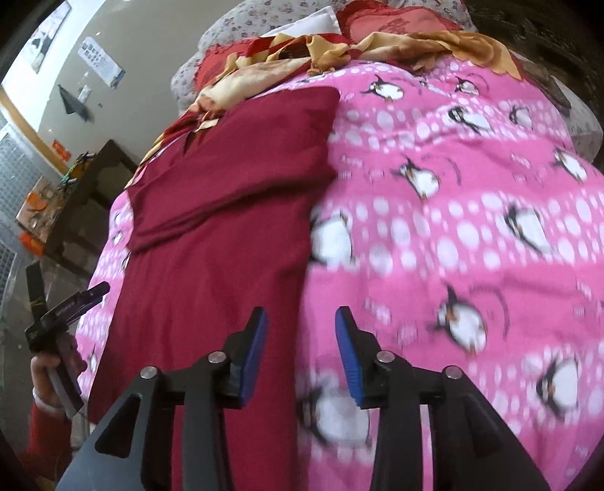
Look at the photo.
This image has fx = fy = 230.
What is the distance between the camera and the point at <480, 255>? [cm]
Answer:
Approximately 14 cm
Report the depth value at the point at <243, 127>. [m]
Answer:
Approximately 0.24 m
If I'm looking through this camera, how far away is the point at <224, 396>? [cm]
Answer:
Approximately 6 cm
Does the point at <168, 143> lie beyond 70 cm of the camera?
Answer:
No
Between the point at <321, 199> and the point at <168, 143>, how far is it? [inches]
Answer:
Approximately 17 in
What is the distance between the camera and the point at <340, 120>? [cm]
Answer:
Approximately 23 cm
